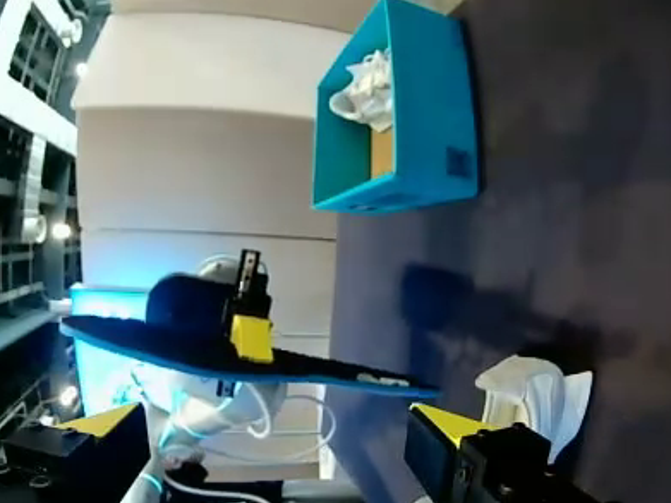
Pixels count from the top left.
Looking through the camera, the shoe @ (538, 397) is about 26.9 centimeters away.
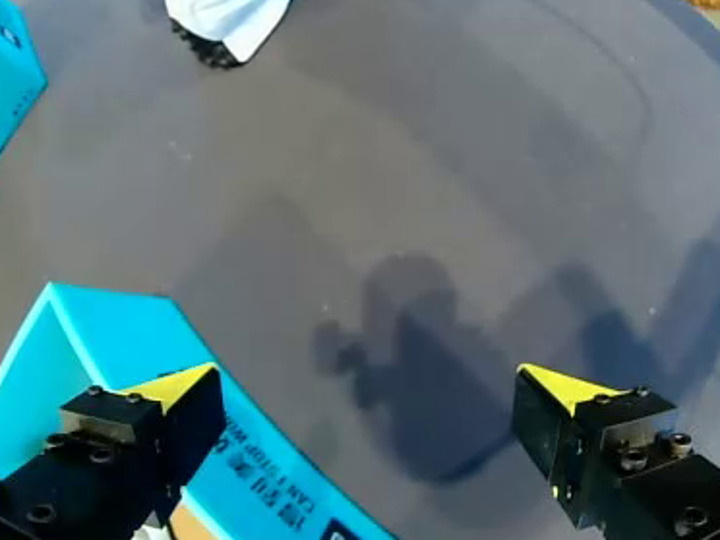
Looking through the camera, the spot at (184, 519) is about 31.9 centimeters away.
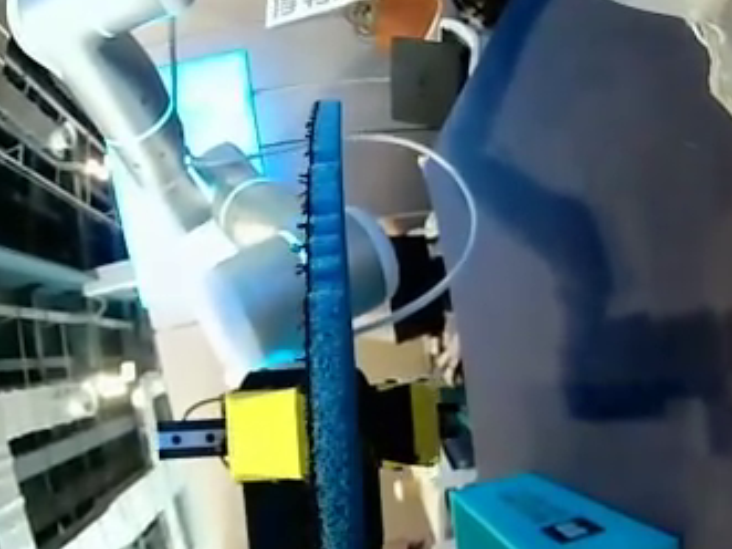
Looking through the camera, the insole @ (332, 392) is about 7.6 centimeters away.
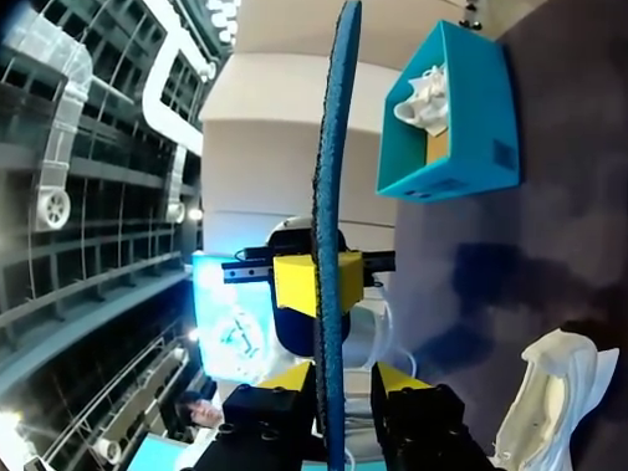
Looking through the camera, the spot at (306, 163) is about 172.4 centimeters away.
